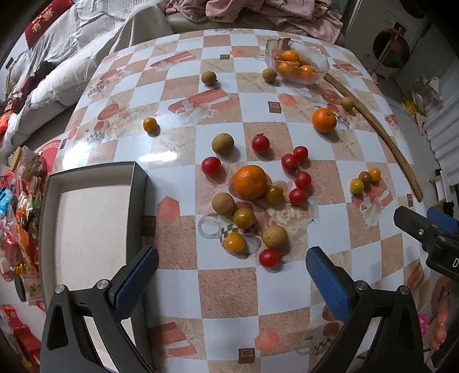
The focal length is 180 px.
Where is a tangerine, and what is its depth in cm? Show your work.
Position in the image: (249, 182)
Endpoints: (246, 165), (254, 199)
Span in pixels = √((254 − 246)² + (199 − 165)²) = 35 px
True span ≈ 3.6 cm
Depth = focal length × true span / span in pixels = 180 × 3.6 / 35 = 18.5 cm
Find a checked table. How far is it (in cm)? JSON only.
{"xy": [229, 287], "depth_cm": 18.0}
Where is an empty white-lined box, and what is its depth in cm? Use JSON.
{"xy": [85, 217], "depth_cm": 19.4}
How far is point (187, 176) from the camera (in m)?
0.215
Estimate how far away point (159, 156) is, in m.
0.222
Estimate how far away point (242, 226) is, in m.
0.184
